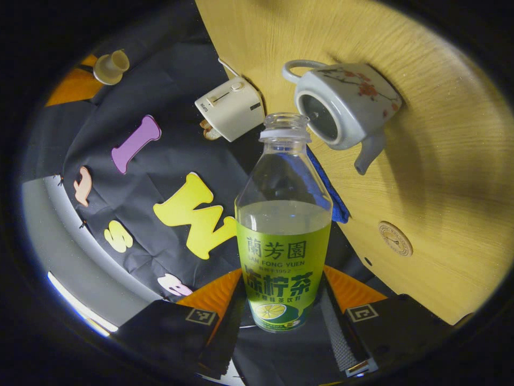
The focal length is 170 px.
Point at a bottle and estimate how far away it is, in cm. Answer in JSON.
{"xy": [282, 202], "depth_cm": 8.8}
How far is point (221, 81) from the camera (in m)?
0.453
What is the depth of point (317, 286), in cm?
10.9
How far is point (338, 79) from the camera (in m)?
0.076
